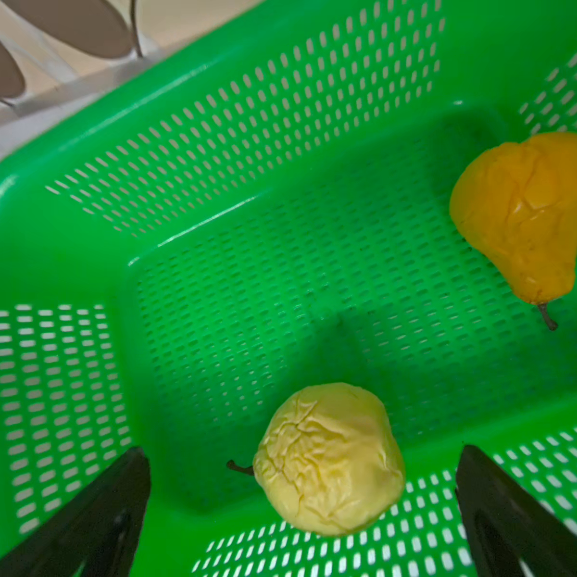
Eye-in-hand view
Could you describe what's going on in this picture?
A green plastic basket with perforated sides and base holds two wrinkled, pear-like fruits, one pale yellow near the bottom and one deeper orange-yellow at the right. Two dark gripper fingers show at the lower edge, and a patterned surface is visible beyond the basket at the upper left.
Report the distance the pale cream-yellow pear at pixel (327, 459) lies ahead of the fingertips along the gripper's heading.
~0.038 m
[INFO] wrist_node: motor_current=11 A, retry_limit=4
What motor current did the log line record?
The log line recorded a motor current of 11 A.
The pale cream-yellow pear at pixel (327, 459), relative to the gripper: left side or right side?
right
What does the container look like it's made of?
It looks like it is made of molded plastic.
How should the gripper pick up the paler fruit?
Gently, around its sides, without squeezing hard.
